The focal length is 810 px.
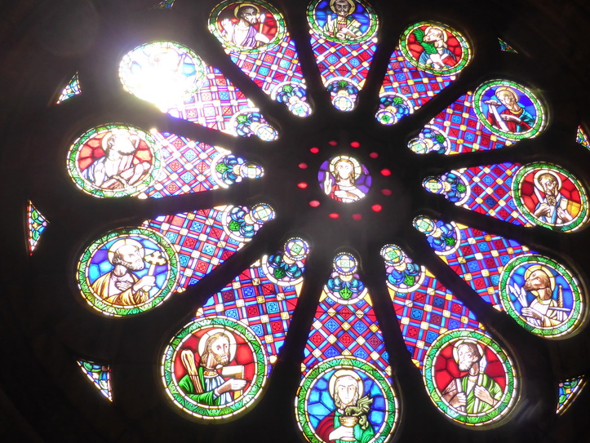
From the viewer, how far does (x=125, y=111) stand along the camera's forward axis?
7296 millimetres

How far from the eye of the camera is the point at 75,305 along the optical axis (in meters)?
6.30

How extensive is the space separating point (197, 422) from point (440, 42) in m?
4.62

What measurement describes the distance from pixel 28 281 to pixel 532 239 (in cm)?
429

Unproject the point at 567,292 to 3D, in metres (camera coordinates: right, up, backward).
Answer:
(2.43, -0.63, -7.07)

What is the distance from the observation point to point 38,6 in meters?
7.16

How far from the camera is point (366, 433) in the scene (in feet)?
20.5

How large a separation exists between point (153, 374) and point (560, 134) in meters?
4.48

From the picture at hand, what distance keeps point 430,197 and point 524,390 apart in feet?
6.36

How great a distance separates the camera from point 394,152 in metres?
7.65

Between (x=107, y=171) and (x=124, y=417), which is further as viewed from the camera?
(x=107, y=171)

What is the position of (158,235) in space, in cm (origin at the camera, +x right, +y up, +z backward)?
(-115, -12, -691)

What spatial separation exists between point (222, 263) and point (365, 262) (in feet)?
4.04

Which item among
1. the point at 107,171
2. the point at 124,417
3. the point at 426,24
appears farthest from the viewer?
the point at 426,24

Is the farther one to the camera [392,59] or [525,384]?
[392,59]

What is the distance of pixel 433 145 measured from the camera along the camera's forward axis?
7818mm

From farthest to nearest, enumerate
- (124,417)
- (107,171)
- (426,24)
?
(426,24) → (107,171) → (124,417)

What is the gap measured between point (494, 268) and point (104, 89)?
385cm

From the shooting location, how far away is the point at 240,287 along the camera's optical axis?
681 centimetres

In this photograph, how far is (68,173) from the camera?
22.7 feet

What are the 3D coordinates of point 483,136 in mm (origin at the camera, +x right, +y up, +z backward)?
(1857, 837, -7878)

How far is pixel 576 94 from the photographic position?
7991 millimetres

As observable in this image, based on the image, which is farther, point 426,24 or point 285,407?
point 426,24
